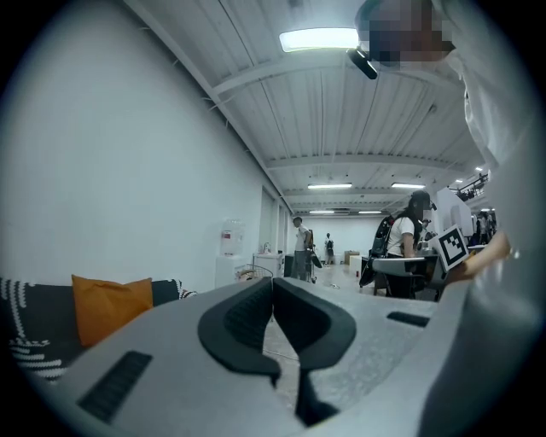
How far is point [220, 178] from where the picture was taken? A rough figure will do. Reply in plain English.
It's about 1.7 m away.
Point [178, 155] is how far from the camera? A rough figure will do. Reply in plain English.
I'd estimate 1.1 m.
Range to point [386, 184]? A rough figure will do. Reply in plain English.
Approximately 3.5 m.
